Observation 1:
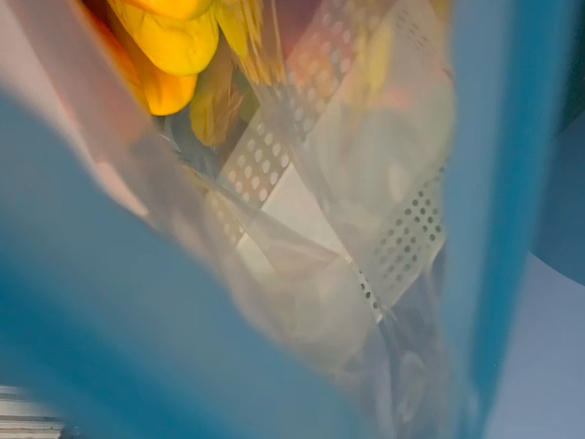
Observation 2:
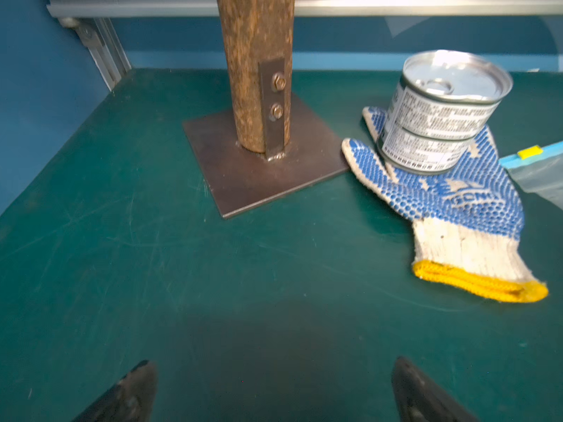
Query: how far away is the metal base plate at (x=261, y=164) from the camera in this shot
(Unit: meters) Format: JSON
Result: {"estimate_m": 0.223}
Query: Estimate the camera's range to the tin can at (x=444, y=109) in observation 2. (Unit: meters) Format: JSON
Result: {"estimate_m": 0.169}
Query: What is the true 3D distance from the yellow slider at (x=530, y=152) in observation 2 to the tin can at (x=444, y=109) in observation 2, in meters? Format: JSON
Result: {"estimate_m": 0.119}
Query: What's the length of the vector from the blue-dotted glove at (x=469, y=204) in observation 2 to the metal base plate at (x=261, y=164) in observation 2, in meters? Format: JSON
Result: {"estimate_m": 0.170}
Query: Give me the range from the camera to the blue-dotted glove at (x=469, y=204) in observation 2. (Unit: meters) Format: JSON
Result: {"estimate_m": 0.187}
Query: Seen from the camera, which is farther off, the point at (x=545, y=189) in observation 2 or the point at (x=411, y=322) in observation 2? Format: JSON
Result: {"estimate": "point at (x=545, y=189) in observation 2"}
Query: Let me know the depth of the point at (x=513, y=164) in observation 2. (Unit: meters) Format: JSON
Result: {"estimate_m": 0.217}
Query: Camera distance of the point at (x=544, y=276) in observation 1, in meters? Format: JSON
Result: {"estimate_m": 0.561}
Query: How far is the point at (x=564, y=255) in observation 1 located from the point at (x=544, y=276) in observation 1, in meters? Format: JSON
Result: {"estimate_m": 0.036}
